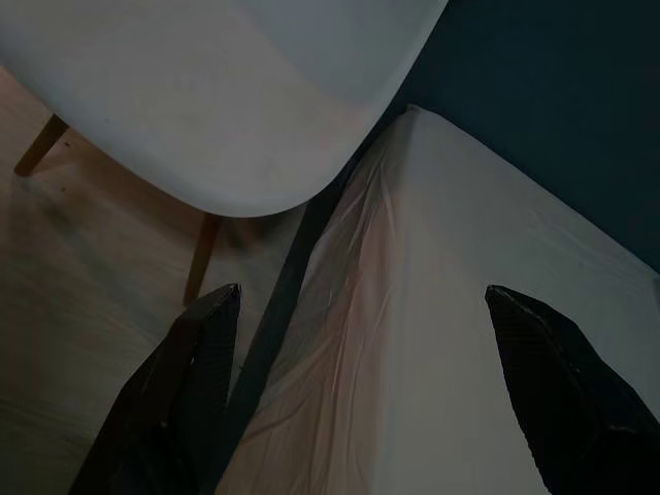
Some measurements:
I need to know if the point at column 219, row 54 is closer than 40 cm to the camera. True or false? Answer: False
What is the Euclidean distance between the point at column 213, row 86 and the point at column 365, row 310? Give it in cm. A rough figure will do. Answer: ~31 cm
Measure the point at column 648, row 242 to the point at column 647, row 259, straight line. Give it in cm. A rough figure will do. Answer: ~5 cm
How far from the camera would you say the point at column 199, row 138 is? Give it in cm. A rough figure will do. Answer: ~44 cm
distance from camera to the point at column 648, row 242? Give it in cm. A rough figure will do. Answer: ~88 cm
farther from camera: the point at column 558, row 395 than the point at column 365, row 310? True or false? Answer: False
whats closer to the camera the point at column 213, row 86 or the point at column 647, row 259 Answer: The point at column 213, row 86
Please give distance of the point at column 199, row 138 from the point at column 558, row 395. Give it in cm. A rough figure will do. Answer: ~43 cm
